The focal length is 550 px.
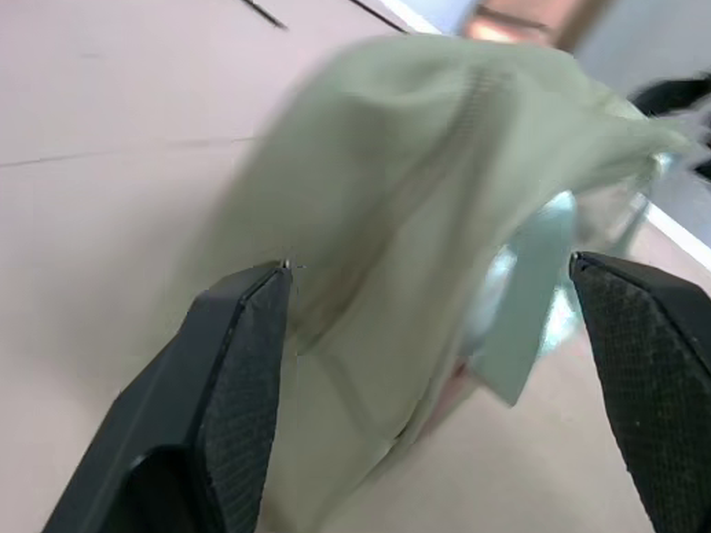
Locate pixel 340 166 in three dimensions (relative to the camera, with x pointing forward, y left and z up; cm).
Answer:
(13.1, 0.3, 2.4)

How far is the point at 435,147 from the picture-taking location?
0.424 feet

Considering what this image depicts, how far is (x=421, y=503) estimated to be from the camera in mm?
222

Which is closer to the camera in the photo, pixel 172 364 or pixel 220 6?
pixel 172 364

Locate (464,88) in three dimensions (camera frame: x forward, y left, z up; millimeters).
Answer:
(131, -27, 44)

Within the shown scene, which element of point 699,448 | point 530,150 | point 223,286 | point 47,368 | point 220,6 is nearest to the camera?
point 699,448

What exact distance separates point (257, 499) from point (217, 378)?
0.024 metres

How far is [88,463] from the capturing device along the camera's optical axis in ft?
0.200

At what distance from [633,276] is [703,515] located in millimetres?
34

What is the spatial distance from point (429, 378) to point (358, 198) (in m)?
0.050

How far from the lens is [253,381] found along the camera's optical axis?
7.9 cm

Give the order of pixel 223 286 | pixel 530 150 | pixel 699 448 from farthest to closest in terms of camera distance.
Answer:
pixel 530 150 > pixel 223 286 > pixel 699 448

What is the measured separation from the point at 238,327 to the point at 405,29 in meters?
0.781

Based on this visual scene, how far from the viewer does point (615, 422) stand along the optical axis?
8.5cm

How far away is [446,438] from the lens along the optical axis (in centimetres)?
25.5

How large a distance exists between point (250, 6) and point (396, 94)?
476mm

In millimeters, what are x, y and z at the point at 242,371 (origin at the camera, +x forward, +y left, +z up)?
(74, 15, -14)

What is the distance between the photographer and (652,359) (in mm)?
72

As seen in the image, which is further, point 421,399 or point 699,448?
point 421,399

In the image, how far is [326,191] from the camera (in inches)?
5.23

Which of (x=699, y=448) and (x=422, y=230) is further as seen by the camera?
(x=422, y=230)

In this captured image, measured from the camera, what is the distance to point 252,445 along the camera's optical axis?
77 mm
